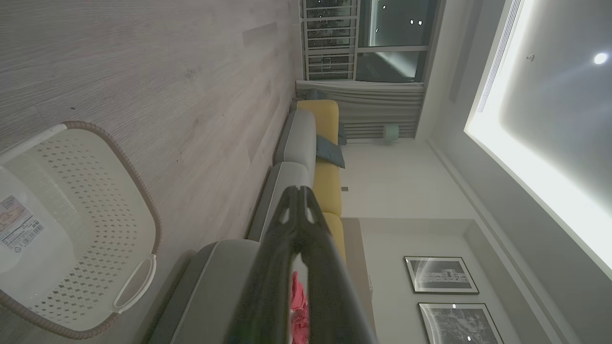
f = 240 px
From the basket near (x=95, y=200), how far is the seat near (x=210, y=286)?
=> 0.39 meters
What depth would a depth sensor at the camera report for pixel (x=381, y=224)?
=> 2.95 meters
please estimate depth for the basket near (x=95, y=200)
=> 0.44 meters
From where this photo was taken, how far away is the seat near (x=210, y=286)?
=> 0.68 meters
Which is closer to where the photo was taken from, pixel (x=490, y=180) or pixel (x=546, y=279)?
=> pixel (x=546, y=279)
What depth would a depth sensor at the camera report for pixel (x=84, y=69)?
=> 0.47 meters
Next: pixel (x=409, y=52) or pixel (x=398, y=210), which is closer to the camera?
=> pixel (x=398, y=210)
